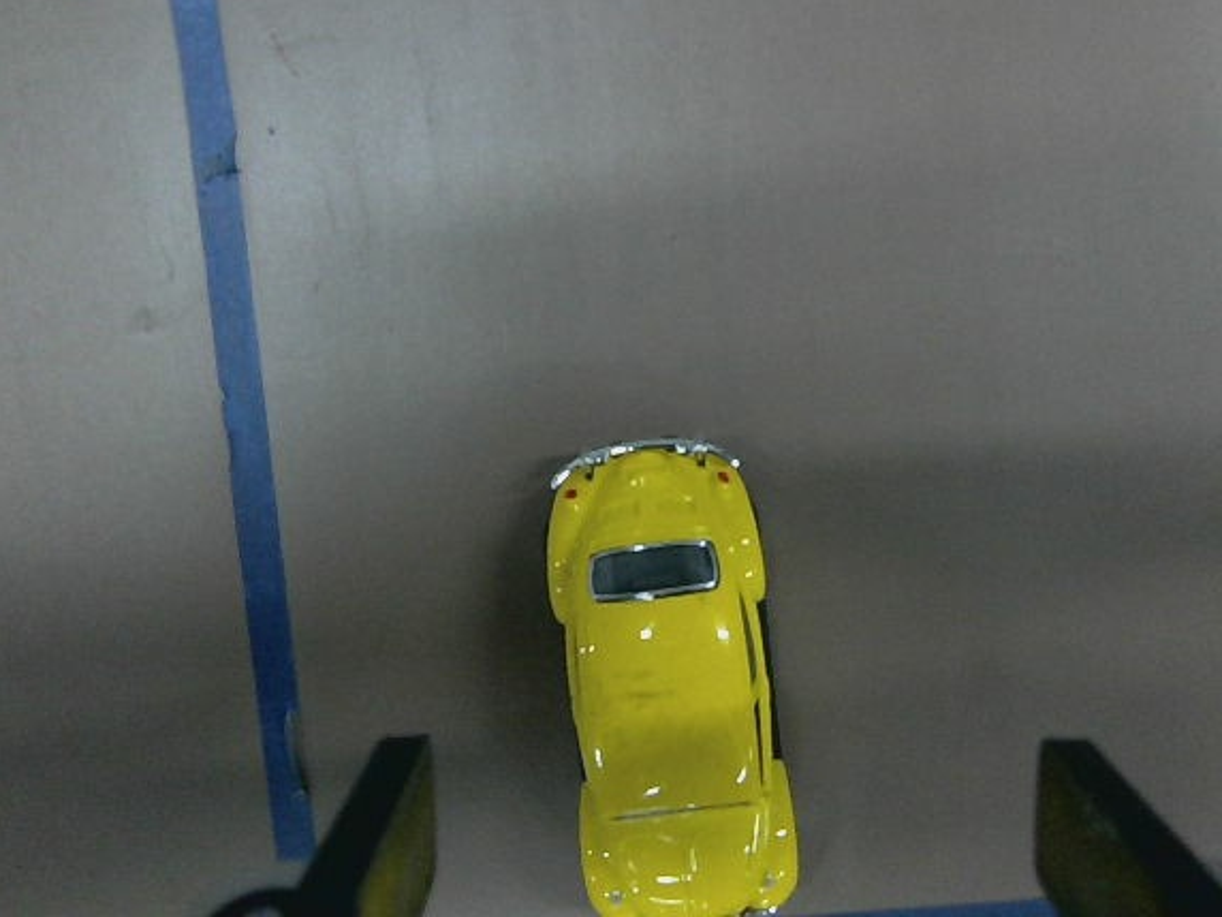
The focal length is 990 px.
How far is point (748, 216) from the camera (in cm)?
21.9
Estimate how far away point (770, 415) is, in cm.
22.3
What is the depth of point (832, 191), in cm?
21.8
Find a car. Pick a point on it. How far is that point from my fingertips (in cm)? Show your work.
Where the fingertips would meet: at (725, 762), depth: about 16.0 cm
Car: at (654, 548), depth: about 19.7 cm
Forward = object depth - fingertip depth = 19.7 - 16.0 = 3.7 cm
Right of the fingertips: about -1.1 cm
Down from the fingertips: about -2.9 cm
Distance = sqrt(forward^2 + right^2 + down^2) = sqrt(3.7^2 + (-1.1)^2 + (-2.9)^2) = 4.8 cm
